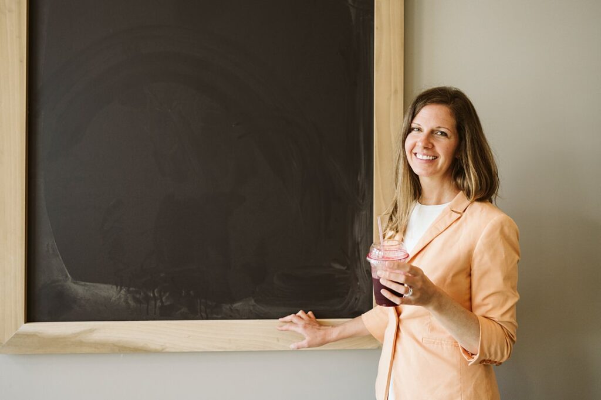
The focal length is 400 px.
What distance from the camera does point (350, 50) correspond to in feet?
4.98

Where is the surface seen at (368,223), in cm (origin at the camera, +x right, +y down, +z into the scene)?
(26, 9, 154)

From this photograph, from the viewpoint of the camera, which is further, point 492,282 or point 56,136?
point 56,136

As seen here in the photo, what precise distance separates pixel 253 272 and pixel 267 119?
576 mm

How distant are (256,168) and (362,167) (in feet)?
1.31

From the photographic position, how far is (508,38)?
157cm

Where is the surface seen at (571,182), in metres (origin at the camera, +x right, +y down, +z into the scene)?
(1.07, -0.07, 1.60)

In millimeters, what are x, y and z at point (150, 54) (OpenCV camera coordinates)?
(-551, -535, 1480)

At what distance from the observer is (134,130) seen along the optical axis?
1.48m

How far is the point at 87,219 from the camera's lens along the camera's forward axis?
1474 mm

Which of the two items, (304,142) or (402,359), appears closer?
(402,359)

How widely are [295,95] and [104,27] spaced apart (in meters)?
0.73

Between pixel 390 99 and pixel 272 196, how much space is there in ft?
1.88

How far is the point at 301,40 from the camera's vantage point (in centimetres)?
151

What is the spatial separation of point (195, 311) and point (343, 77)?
1.04 meters

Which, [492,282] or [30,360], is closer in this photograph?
[492,282]

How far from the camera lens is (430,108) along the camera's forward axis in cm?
124

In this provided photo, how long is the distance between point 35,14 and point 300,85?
3.24 ft

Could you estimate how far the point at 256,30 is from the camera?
150 centimetres

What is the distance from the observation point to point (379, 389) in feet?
4.26

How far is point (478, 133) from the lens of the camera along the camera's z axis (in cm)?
120
